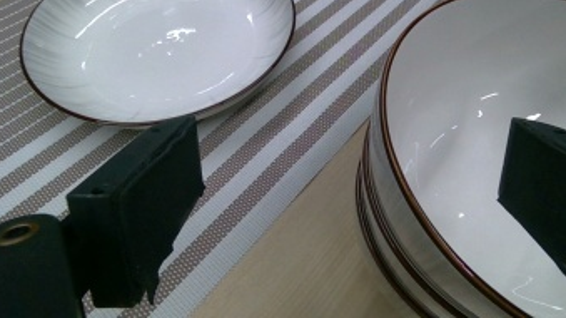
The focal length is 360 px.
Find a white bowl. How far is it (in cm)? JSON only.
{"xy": [156, 39], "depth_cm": 27.4}
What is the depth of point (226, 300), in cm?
18.2
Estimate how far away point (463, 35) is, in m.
0.142
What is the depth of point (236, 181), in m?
0.218
